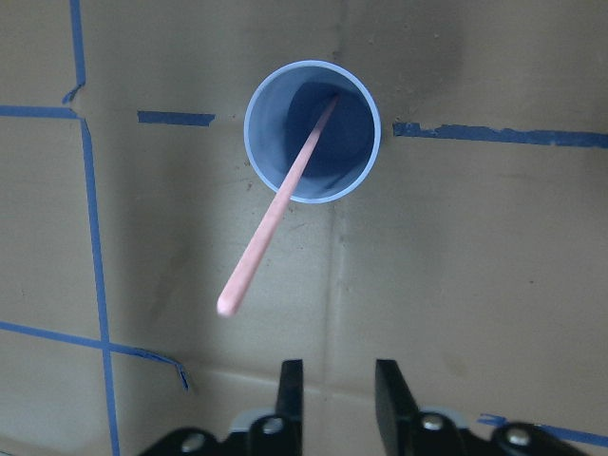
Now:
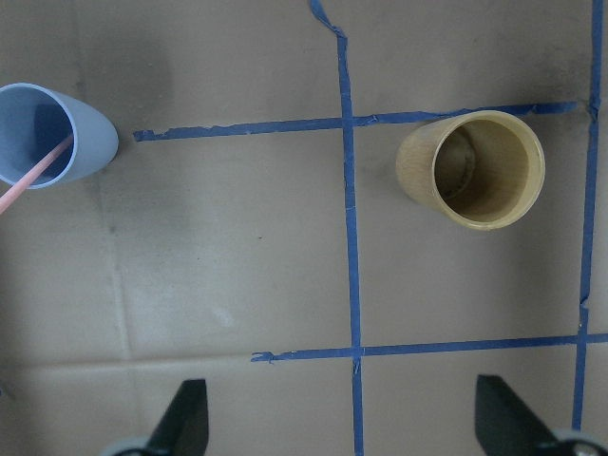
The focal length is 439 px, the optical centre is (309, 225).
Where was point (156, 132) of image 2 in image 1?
[423, 127]
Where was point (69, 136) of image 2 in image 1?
[322, 120]
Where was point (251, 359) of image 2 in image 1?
[477, 419]
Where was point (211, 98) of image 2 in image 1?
[511, 91]
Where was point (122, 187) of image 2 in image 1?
[363, 190]
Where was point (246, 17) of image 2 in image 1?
out of view
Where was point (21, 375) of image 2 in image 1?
[207, 373]
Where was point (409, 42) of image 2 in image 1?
out of view
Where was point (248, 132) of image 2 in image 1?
[553, 142]
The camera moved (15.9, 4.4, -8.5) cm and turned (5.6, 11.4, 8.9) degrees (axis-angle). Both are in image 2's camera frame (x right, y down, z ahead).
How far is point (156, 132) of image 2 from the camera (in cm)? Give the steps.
Match in image 1: (423, 127)
Lens distortion: small
With the camera's turn undone = (423, 127) rotated by (-5.6, -11.4, -8.9) degrees = (320, 164)
Disparity in x = 320 - 156 = 164 px
Pixels from centre = 320 - 309 = 11 px
Depth = (focal length * move right - pixels from centre * move ahead) / disparity = (439 * 15.9 - 11 * (-8.5)) / 164 = (6980.1 - (-93.5)) / 164 = 7073.6 / 164 = 43.1 cm
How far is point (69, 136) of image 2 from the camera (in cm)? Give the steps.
Match in image 1: (322, 120)
Lens distortion: small
With the camera's turn undone = (322, 120) rotated by (-5.6, -11.4, -8.9) degrees = (222, 169)
Disparity in x = 222 - 69 = 153 px
Pixels from centre = 222 - 309 = -87 px
Depth = (focal length * move right - pixels from centre * move ahead) / disparity = (439 * 15.9 - (-87) * (-8.5)) / 153 = (6980.1 - 739.5) / 153 = 6240.6 / 153 = 40.8 cm
